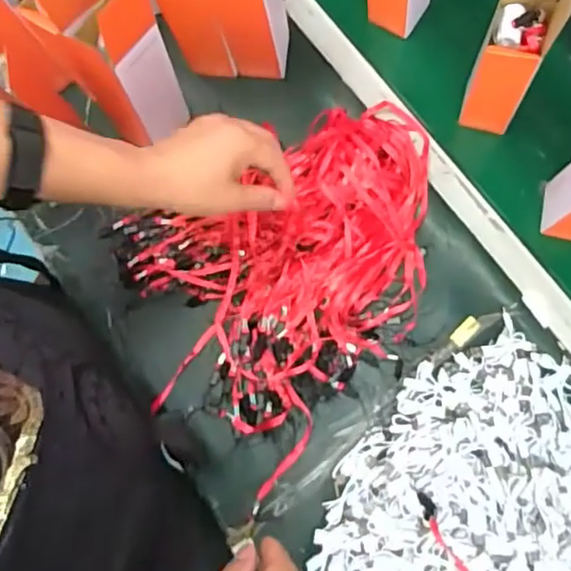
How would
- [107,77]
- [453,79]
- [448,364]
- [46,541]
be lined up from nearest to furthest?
[46,541] → [107,77] → [448,364] → [453,79]

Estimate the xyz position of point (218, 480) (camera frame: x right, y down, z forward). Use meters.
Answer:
(-0.065, 0.196, 0.659)

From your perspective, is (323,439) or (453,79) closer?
(323,439)

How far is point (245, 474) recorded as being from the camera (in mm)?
663

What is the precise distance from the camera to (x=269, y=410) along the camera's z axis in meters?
0.67

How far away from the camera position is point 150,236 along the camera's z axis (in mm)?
704

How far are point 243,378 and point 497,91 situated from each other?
0.41m

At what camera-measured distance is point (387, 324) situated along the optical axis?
2.227ft

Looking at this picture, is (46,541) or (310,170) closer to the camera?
(46,541)

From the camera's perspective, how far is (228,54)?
2.338 feet

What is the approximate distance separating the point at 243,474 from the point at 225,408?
70mm

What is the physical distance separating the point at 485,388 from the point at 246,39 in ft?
1.50

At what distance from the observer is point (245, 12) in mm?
606

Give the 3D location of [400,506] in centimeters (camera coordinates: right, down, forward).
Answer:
(11.7, 22.0, 62.4)

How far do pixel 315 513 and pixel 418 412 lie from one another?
14.5 cm

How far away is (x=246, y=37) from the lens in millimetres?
664

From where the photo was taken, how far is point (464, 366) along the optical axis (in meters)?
0.65

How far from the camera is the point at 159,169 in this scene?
50.3 centimetres

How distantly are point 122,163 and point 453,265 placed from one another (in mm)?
378

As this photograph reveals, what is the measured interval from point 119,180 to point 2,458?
0.23 metres

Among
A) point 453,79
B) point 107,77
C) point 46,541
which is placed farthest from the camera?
point 453,79

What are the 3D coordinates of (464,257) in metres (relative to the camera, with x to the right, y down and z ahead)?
(0.206, -0.032, 0.681)

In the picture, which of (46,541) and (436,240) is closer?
(46,541)
